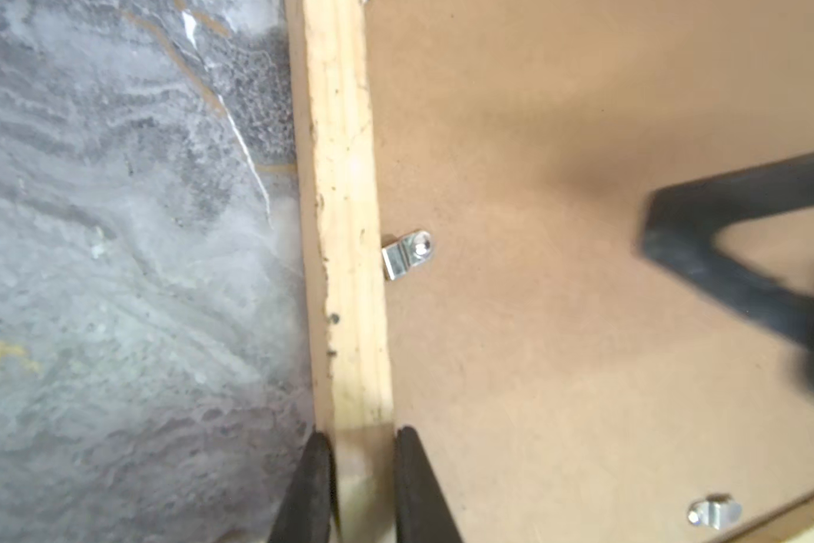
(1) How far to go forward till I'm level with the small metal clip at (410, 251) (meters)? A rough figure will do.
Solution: 0.03
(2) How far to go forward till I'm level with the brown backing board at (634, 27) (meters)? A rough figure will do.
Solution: 0.08
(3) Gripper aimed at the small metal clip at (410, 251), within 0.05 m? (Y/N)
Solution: Y
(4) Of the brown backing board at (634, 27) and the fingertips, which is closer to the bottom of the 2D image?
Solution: the fingertips
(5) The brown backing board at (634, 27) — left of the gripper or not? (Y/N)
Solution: N
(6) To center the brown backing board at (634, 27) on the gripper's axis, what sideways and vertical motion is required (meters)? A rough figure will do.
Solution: 0.09 right and 0.08 up
